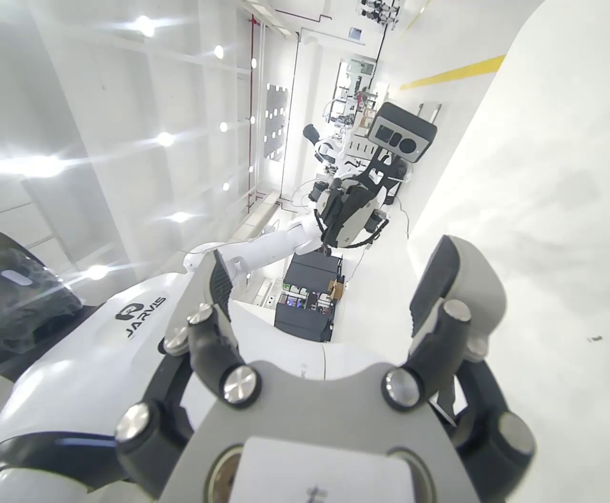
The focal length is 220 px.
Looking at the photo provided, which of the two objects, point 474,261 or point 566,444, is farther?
point 566,444

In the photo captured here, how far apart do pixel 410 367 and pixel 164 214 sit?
6372 millimetres

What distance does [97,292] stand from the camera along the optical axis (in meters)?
4.31

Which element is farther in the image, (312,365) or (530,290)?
(312,365)

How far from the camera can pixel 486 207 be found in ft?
1.31

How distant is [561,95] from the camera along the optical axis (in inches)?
12.43

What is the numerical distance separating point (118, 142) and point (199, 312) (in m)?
5.70

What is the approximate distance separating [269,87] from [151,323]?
9.08m

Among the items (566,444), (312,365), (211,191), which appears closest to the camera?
(566,444)

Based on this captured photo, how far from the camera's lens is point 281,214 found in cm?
816.9

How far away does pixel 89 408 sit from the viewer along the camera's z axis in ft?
0.86

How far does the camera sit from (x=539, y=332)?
0.26m

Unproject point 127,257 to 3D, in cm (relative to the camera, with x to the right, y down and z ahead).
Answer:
(-431.6, 50.0, 466.9)

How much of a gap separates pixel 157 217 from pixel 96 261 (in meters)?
1.35

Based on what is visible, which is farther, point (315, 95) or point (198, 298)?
point (315, 95)

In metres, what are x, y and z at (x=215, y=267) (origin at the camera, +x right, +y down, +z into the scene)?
(-0.052, 0.016, 0.103)

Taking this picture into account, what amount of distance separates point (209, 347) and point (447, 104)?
111.09 inches

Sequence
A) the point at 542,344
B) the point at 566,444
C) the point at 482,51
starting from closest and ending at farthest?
the point at 566,444
the point at 542,344
the point at 482,51

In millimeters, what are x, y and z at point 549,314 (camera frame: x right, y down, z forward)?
(273, 95, 257)

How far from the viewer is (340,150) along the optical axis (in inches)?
113.36

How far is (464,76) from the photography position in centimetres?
196.5

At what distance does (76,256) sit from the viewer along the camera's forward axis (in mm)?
3902

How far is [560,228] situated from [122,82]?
594.1 centimetres
